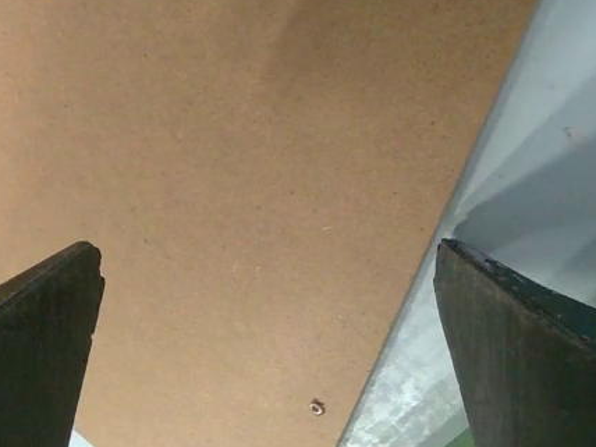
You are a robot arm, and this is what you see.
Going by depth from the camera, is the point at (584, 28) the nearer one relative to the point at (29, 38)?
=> Yes.
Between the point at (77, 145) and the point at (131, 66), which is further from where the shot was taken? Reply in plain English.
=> The point at (77, 145).
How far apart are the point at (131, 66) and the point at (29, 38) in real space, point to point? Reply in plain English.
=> They're about 49 mm apart.
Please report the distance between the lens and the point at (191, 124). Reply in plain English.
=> Roughly 178 mm.
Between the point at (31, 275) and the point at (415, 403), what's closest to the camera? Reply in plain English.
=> Pretty sure it's the point at (31, 275).
